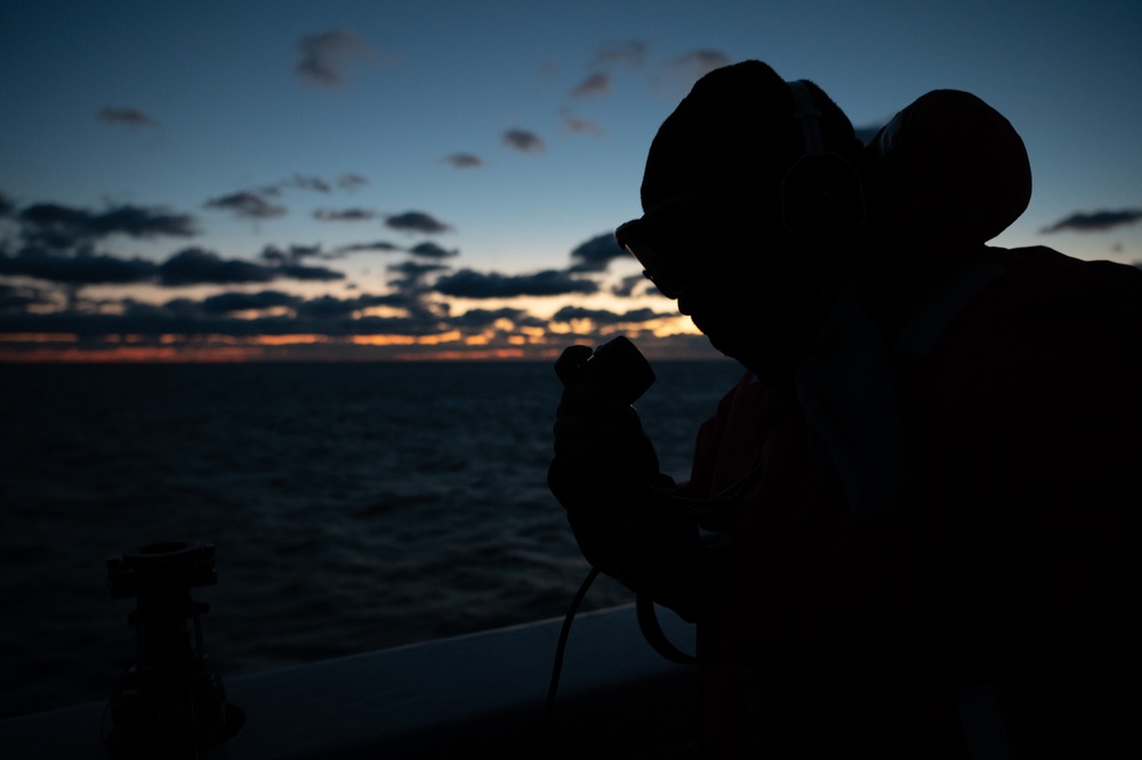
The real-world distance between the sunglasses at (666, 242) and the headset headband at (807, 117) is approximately 5.7 inches.
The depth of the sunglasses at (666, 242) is 25.7 inches.
